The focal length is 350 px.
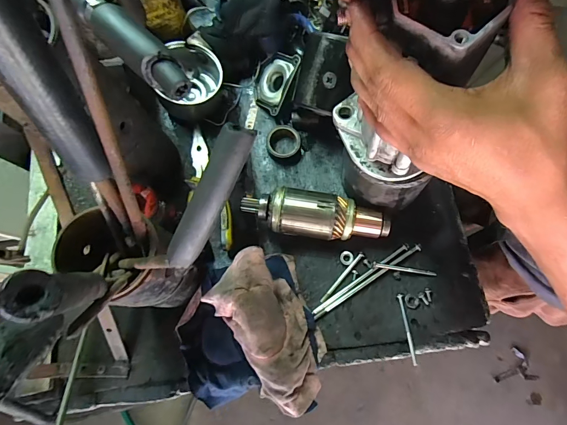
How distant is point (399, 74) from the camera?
19.1 centimetres

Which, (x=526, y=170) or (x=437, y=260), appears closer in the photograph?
(x=526, y=170)

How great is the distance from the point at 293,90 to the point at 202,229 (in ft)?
1.199

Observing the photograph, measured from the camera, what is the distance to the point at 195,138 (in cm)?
50.2

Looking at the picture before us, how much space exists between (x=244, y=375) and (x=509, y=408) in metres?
1.163

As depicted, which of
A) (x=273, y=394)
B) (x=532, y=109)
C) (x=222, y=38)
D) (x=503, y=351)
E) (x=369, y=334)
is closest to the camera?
(x=532, y=109)

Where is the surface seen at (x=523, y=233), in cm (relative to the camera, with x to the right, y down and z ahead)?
(16.8, 1.4, 22.9)

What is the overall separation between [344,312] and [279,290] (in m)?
0.086

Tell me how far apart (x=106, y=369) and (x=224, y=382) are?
14.1cm

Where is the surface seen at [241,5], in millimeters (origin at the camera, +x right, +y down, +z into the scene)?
(-53, -274, 471)

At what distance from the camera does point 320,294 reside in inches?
17.12

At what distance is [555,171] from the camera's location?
18.9cm

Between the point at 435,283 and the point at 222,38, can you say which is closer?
the point at 435,283

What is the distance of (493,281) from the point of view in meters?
0.488

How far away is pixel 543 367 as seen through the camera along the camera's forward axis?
108.0 centimetres

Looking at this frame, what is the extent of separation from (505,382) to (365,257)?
104.5 cm

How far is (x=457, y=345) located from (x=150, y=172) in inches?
16.90

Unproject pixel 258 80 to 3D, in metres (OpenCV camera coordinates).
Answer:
(-0.036, -0.195, 0.523)

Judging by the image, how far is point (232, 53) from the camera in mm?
504

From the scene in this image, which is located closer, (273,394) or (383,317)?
(273,394)

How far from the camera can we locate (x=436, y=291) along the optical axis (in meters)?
0.422

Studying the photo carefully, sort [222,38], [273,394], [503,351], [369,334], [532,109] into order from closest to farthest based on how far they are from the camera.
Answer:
1. [532,109]
2. [273,394]
3. [369,334]
4. [222,38]
5. [503,351]

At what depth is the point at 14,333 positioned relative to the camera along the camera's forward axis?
205 millimetres
